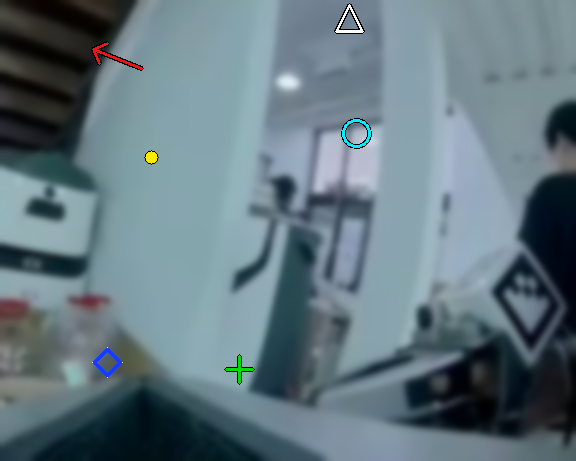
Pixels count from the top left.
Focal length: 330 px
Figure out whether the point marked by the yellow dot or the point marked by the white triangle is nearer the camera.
point marked by the yellow dot
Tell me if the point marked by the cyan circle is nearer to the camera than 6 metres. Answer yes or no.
No
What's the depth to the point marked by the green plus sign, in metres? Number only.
1.32
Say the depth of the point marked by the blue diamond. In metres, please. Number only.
1.00
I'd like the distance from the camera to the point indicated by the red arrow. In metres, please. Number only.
1.54
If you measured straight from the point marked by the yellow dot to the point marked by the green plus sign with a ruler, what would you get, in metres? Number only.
0.94
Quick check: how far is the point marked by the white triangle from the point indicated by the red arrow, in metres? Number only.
3.83
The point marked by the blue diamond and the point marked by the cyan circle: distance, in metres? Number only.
6.86
